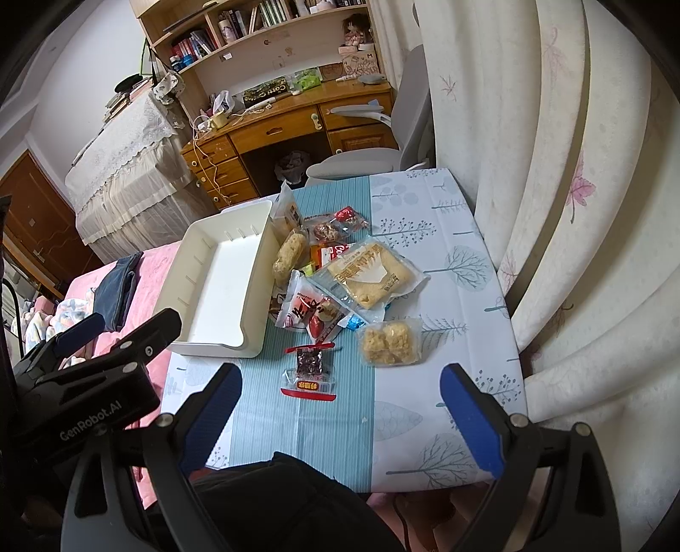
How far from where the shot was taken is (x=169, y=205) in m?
1.34

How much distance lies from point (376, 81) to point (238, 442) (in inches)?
56.43

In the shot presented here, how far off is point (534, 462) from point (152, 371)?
2.879 ft

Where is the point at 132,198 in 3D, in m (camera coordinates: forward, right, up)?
(1.246, -1.402, 0.631)

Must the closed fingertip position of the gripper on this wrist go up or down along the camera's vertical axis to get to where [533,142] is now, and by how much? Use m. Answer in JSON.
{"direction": "up", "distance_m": 0.214}

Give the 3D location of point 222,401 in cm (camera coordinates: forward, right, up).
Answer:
(9.2, -4.9, -4.4)

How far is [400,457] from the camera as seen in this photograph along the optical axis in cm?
29.6

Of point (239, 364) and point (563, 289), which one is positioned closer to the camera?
point (563, 289)

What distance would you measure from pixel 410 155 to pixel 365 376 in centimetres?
62.3

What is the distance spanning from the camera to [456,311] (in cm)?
38.9

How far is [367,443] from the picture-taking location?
1.040ft

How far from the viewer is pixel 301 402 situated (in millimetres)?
369

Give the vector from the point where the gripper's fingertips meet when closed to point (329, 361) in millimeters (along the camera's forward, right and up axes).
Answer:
(266, -20, -70)

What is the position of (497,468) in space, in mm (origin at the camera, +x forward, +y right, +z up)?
(58, 50, -57)

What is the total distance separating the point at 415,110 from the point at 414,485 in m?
0.83

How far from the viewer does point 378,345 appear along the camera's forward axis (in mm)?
344

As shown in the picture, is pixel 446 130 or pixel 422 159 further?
pixel 422 159

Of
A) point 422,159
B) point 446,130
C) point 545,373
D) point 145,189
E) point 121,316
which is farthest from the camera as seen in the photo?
point 145,189

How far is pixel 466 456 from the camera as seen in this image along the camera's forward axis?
27.3 cm

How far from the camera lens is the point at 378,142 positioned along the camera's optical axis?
1144 millimetres

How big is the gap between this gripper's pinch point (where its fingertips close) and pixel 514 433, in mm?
88

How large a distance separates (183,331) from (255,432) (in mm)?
290

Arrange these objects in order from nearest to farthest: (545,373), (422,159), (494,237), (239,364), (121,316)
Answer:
(545,373), (494,237), (239,364), (422,159), (121,316)

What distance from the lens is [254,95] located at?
44.91 inches

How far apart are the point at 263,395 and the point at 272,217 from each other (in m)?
0.31

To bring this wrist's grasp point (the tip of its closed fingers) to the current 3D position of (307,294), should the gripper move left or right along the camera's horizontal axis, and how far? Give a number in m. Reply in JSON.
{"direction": "left", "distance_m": 0.053}

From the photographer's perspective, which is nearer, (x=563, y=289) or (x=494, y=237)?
(x=563, y=289)
